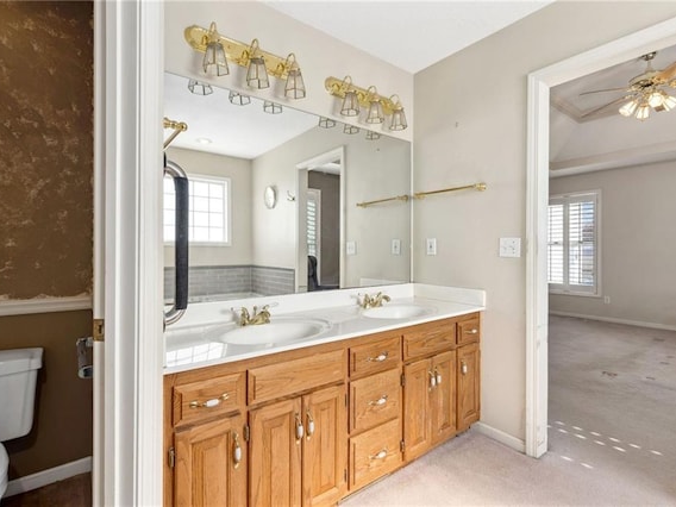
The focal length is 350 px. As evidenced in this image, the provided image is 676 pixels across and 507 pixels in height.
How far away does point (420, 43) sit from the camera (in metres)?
2.26

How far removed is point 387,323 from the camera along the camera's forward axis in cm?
171

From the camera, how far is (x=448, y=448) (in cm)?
206

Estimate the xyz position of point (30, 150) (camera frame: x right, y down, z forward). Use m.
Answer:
(-1.49, -0.50, 1.66)

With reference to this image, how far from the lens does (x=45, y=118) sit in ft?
5.54

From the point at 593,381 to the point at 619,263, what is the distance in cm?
348

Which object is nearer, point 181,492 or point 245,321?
point 181,492

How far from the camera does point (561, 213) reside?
6.29 metres

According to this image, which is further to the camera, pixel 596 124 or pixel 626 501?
pixel 596 124

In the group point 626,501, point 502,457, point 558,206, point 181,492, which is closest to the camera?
point 181,492

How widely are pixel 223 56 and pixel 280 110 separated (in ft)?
1.39

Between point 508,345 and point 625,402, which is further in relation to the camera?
point 625,402

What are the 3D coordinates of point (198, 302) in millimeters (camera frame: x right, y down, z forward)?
(-688, 242, 1699)

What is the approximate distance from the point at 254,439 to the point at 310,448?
0.88ft

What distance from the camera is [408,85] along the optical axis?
2625mm

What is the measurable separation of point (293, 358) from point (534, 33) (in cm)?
219

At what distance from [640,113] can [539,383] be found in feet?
9.54

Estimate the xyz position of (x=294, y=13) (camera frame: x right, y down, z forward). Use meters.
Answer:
(-0.25, -1.35, 1.95)

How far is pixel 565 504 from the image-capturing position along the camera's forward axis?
1617 mm

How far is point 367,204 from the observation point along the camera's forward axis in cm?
250

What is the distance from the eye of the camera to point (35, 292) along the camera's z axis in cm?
169

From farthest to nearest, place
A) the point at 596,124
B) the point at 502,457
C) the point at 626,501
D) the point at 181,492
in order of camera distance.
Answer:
the point at 596,124
the point at 502,457
the point at 626,501
the point at 181,492

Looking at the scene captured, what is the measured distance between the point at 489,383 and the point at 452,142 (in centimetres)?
159
